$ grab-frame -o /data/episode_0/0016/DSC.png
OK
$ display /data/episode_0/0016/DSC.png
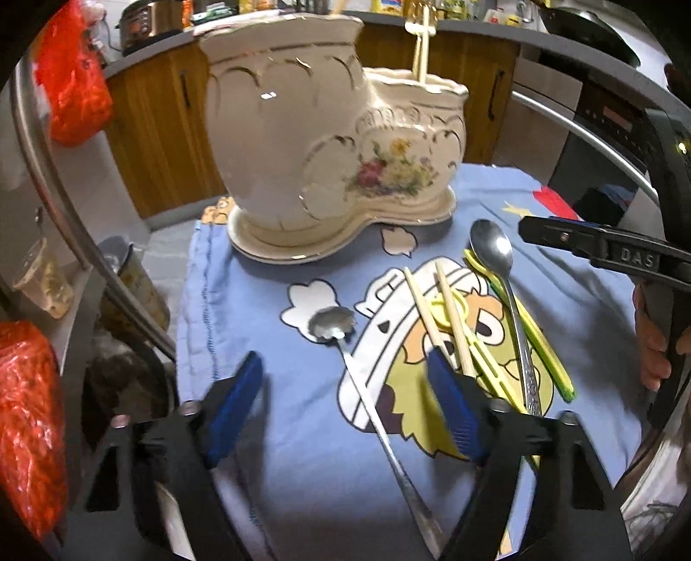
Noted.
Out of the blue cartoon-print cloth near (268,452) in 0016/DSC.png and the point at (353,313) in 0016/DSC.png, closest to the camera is the blue cartoon-print cloth near (268,452) in 0016/DSC.png.
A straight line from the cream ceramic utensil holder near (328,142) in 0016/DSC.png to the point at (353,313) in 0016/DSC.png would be 0.094 meters long.
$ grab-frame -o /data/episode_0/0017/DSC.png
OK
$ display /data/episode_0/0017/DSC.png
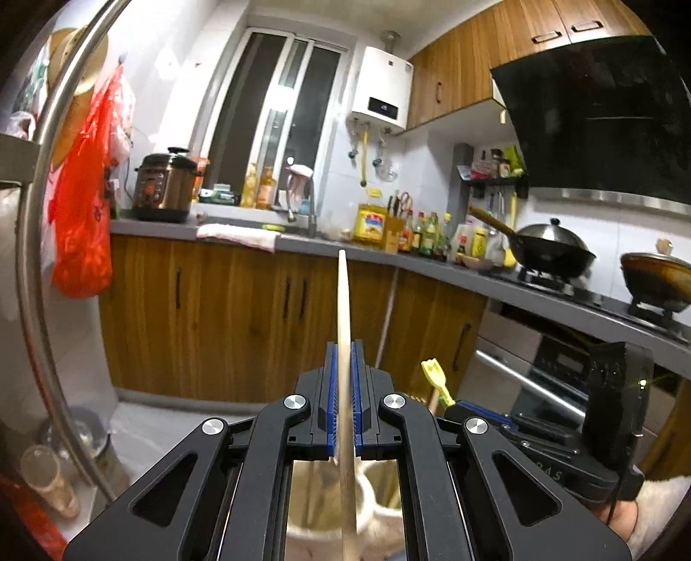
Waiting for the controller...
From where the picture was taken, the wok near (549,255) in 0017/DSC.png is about 0.647 meters away.
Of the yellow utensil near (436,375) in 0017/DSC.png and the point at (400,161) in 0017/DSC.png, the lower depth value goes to the yellow utensil near (436,375) in 0017/DSC.png.
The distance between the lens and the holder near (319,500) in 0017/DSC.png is 0.162 meters.
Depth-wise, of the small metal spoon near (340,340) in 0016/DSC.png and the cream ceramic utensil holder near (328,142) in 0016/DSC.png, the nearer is the cream ceramic utensil holder.
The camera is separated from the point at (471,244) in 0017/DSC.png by 1.271 meters.
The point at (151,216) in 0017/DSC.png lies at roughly 0.770 meters from the camera.
